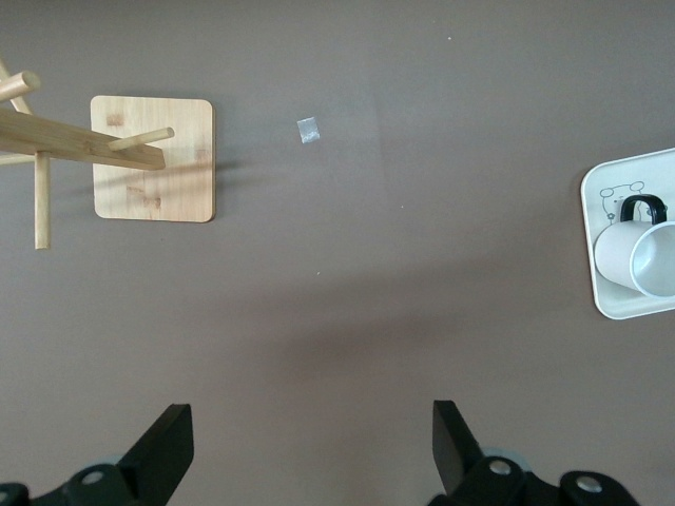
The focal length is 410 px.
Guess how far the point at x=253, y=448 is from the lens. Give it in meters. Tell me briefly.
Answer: Around 0.602 m.
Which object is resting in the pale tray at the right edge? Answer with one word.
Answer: Mug
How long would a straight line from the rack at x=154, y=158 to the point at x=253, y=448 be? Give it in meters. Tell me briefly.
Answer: They're about 0.431 m apart.
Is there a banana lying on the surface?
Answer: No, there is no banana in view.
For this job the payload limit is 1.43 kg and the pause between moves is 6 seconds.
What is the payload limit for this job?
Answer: The payload limit is 1.43 kg.
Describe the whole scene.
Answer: A wooden stand with pegs and a square base is at the upper left of a plain grey-brown surface, and a white mug with a black handle lies in a pale tray at the right. A small shiny square piece sits on the surface between them. Two black gripper parts reach in from the bottom edge.
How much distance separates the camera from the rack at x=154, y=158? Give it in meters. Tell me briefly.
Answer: Somewhere near 0.515 m.
